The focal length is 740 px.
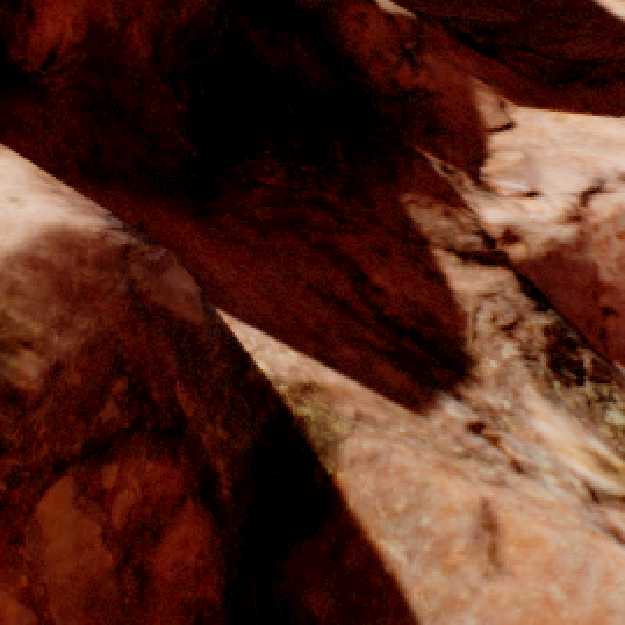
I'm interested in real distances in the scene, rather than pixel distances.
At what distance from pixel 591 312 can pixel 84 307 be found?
621cm

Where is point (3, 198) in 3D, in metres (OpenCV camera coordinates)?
(-2.23, -0.81, 5.02)

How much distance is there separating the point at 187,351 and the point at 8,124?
4011mm

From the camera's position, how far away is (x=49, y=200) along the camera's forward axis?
5.21 m

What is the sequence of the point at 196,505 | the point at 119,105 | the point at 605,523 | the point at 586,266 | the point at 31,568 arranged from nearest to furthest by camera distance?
the point at 31,568, the point at 196,505, the point at 605,523, the point at 119,105, the point at 586,266

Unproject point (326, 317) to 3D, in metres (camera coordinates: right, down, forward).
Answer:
(0.08, 0.00, 7.26)

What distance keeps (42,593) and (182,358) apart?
5.32ft

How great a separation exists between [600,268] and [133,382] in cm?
648

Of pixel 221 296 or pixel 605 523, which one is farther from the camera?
pixel 221 296

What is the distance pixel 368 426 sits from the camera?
237 inches

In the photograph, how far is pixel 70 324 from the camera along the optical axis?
4.64 m

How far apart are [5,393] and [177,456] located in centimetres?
117

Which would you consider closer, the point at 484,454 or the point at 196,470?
the point at 196,470

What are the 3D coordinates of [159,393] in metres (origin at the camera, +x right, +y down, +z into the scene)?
(-1.00, 0.49, 4.79)

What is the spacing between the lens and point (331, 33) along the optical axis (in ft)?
34.3

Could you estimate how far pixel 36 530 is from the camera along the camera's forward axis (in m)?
4.16

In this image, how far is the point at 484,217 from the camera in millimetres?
9451

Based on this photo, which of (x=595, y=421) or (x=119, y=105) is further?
(x=119, y=105)

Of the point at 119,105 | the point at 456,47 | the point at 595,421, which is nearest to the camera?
the point at 595,421

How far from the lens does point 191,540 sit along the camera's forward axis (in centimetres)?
481

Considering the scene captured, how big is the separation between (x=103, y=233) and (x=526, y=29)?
40.1 feet

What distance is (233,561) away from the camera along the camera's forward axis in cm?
509

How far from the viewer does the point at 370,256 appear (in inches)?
326
